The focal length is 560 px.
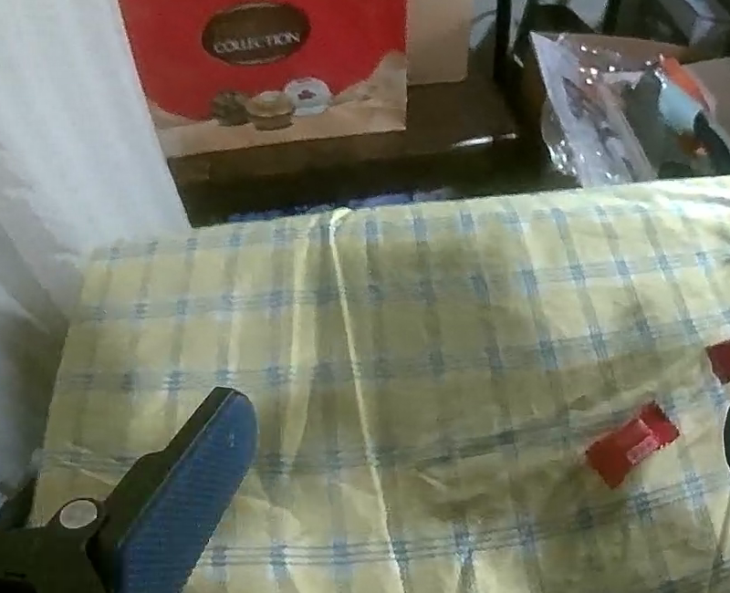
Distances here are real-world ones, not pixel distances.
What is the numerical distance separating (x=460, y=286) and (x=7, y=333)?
1.192ft

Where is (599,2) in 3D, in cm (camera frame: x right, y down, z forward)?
(45.2, -59.3, 95.4)

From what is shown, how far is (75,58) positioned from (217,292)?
0.747 feet

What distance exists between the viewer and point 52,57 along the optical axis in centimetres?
33.5

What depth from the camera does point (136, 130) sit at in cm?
48.6

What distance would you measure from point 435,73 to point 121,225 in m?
0.451

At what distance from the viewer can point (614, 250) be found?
0.321m

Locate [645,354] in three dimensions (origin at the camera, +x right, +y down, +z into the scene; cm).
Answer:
(15.1, 3.5, 28.1)

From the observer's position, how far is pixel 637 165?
57.7 centimetres

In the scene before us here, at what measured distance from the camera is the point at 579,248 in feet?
1.062

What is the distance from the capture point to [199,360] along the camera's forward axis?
0.303 metres

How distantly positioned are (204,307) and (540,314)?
0.192 m

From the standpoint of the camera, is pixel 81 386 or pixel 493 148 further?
pixel 493 148

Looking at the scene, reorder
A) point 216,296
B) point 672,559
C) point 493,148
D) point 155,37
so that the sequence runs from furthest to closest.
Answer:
point 493,148
point 155,37
point 216,296
point 672,559

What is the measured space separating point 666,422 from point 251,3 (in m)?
0.515

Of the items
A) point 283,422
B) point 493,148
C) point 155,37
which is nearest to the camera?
point 283,422

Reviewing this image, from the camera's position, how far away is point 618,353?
28.3 centimetres

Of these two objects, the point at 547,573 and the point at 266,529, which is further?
the point at 266,529

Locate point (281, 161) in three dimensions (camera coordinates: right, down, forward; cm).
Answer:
(-10.3, -15.6, 65.6)

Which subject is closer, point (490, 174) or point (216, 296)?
point (216, 296)

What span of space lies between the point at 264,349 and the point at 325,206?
411 mm

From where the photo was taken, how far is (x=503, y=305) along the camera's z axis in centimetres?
30.8

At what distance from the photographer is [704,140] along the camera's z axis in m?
0.565
